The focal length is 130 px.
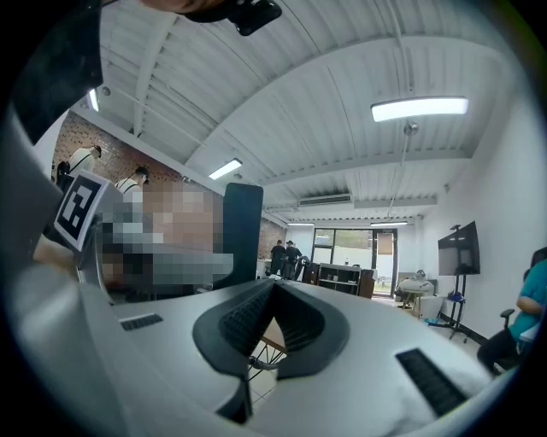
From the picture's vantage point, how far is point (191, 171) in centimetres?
308.6

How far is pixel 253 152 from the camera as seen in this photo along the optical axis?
97.37 inches

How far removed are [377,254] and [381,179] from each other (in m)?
3.282

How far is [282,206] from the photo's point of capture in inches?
180.88

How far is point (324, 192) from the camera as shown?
337.8 centimetres

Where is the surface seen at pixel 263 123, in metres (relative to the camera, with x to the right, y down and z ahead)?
(-0.155, -1.477, 1.777)

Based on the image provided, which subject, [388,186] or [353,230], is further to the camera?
[353,230]

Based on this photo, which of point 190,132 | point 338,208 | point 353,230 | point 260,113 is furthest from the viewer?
point 353,230

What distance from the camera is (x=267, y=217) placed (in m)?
5.234

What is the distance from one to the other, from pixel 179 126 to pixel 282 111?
6.581ft

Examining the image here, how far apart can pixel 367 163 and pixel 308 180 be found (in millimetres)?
1428

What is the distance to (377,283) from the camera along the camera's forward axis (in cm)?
368.5

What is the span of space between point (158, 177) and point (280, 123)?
3.060 meters

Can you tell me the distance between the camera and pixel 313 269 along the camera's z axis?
7.314 ft

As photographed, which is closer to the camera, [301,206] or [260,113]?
[260,113]

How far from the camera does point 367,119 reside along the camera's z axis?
1261 mm

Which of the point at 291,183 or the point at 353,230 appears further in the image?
the point at 353,230

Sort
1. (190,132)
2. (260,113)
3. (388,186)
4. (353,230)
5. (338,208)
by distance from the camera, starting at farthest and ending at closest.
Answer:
(353,230), (338,208), (388,186), (190,132), (260,113)

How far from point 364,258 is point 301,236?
2724 millimetres

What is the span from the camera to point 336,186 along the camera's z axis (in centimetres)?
298.1

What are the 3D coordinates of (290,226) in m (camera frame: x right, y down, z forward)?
(0.775, 0.468, 5.950)

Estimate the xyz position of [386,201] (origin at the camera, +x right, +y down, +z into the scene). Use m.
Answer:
(3.129, -0.408, 2.883)

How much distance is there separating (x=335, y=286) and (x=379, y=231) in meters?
3.556
